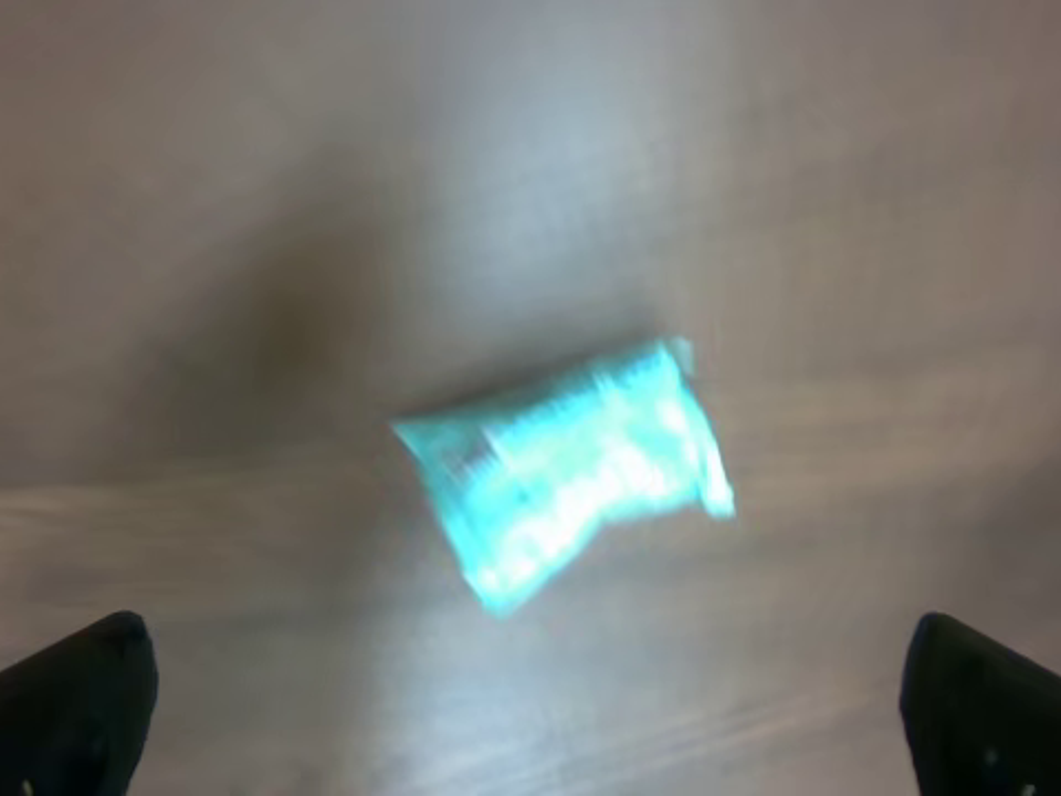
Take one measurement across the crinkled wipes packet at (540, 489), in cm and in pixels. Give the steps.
Physical size ≈ 11.8 cm
Edge pixels: (440, 521), (712, 435)
Apparent size = √((712 - 440)² + (521 - 435)²) = 285 px
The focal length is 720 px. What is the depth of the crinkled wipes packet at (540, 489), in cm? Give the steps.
Depth = focal length · physical size / apparent size = 720 · 11.8 / 285 = 29.8 cm
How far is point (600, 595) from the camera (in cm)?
34.3
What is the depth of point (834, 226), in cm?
31.4
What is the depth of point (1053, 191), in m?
0.32
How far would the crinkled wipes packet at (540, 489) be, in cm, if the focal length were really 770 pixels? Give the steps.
Depth = focal length · physical size / apparent size = 770 · 11.8 / 285 = 31.9 cm
